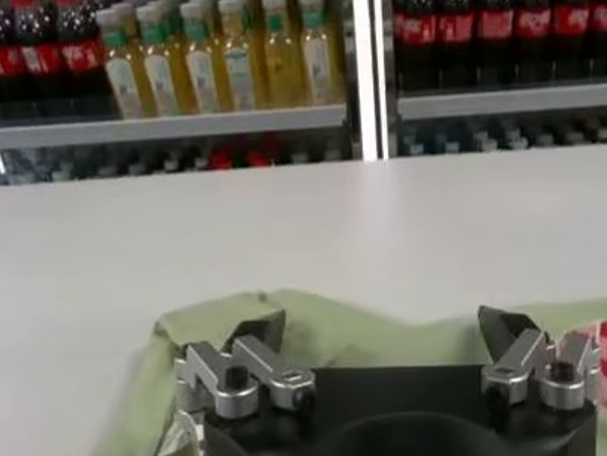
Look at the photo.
So how far away from us is point [212, 15] in this picture? In m, please. -> about 0.926 m
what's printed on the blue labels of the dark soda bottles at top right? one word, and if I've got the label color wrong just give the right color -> Red
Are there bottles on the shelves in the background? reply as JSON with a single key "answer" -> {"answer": "yes"}
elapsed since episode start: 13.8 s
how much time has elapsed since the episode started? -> 13.8 s
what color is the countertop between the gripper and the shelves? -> The countertop is white.
